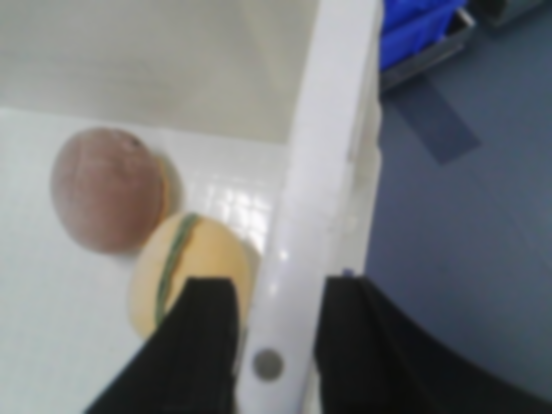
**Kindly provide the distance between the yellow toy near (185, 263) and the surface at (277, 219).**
About 0.179 metres.

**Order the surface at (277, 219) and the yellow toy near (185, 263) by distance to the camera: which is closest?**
The surface at (277, 219).

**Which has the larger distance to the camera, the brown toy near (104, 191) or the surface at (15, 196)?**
The surface at (15, 196).

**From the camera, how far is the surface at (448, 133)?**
About 1.216 metres.

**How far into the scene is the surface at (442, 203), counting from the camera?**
About 1.161 metres.

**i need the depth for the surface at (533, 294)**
About 1.097 metres.

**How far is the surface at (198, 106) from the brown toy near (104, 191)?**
About 0.089 metres.

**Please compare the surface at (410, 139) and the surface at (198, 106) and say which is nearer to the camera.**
The surface at (198, 106).

